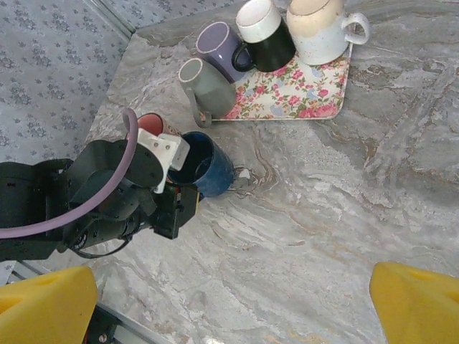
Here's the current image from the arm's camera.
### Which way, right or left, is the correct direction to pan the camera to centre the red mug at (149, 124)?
Left

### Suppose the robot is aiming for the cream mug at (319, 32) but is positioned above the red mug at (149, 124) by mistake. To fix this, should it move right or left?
Right

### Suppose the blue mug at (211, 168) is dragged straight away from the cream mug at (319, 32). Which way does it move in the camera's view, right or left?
Left

